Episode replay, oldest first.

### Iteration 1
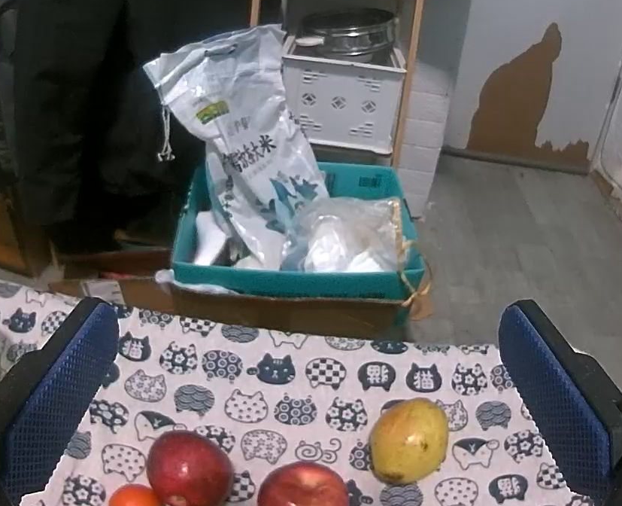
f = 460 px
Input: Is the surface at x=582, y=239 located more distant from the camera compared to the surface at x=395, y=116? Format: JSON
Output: {"value": true}
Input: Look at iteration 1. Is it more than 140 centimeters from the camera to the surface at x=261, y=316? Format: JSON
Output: {"value": false}
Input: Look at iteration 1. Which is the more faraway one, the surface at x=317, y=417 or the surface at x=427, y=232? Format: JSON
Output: {"value": "surface at x=427, y=232"}

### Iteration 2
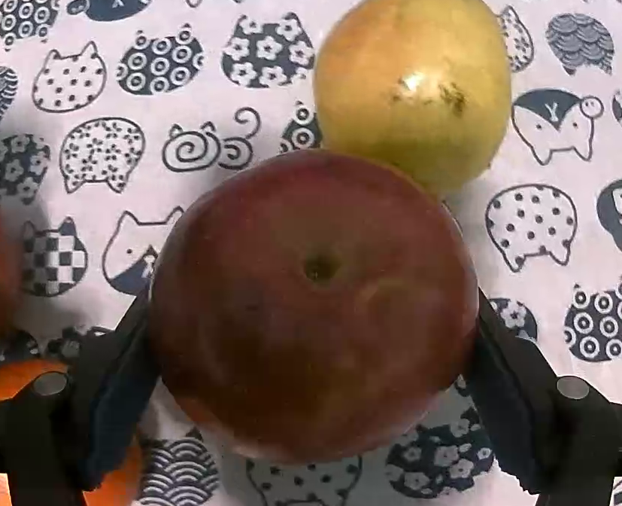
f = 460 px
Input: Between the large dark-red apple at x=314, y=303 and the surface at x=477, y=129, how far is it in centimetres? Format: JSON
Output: {"value_cm": 8.5}
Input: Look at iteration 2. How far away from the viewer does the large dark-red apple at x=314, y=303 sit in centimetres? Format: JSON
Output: {"value_cm": 8.4}
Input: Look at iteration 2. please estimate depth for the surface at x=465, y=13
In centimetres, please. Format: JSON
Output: {"value_cm": 12.7}
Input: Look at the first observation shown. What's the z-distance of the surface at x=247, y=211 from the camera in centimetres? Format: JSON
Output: {"value_cm": 68.0}
